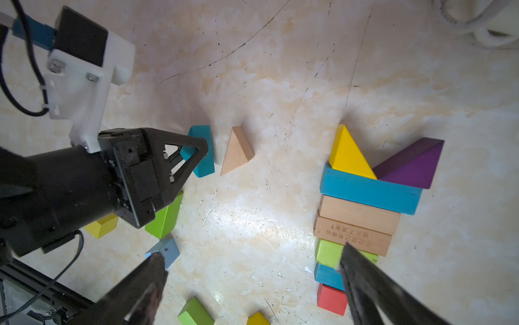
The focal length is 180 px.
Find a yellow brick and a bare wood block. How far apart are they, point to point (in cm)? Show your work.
Yellow brick: pixel (346, 158), depth ≈ 17.8 cm
Bare wood block: pixel (368, 217), depth ≈ 19.5 cm
Offset in the image plane ≈ 6.7 cm
Depth offset = 19.5 - 17.8 = 1.7 cm
Straight-line distance = √(offset in the image plane² + depth offset²) = √(6.7² + 1.7²) = 6.9 cm
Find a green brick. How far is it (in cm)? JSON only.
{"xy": [161, 226], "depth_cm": 25.1}
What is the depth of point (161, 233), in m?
0.254
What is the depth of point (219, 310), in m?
0.287
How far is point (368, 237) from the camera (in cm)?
19.8
